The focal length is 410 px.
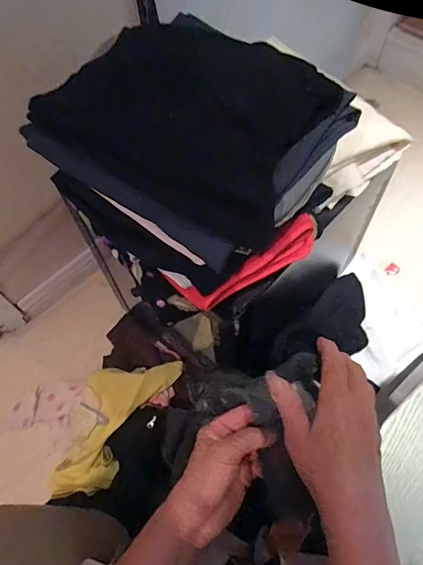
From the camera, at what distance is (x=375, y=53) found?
4.311ft

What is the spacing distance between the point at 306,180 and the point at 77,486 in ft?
2.416

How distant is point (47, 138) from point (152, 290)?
215 mm

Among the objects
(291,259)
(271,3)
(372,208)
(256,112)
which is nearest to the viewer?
(256,112)

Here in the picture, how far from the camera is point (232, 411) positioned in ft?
1.417

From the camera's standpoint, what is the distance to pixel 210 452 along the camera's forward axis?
39.0cm

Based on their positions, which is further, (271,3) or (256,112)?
(271,3)

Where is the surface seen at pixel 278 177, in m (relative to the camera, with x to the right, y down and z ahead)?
(0.073, -0.113, 0.449)

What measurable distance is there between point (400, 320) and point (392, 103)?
2.713 ft

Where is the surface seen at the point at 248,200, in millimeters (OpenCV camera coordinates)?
(42, -94, 475)

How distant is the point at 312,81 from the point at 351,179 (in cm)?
18.0

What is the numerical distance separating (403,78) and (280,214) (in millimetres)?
1162

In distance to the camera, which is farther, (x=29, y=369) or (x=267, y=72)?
(x=29, y=369)

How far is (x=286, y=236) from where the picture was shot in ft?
1.650

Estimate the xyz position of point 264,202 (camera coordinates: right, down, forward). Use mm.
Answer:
(60, -91, 474)

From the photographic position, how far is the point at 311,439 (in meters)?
0.328

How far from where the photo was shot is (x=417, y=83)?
51.26 inches

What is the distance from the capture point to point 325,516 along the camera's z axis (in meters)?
0.306

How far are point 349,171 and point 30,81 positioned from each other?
569 mm

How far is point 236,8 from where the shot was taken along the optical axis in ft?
2.797

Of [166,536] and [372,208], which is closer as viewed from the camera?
[166,536]

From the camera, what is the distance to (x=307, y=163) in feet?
1.479

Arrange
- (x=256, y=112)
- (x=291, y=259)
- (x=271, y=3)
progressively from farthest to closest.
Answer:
(x=271, y=3) > (x=291, y=259) > (x=256, y=112)
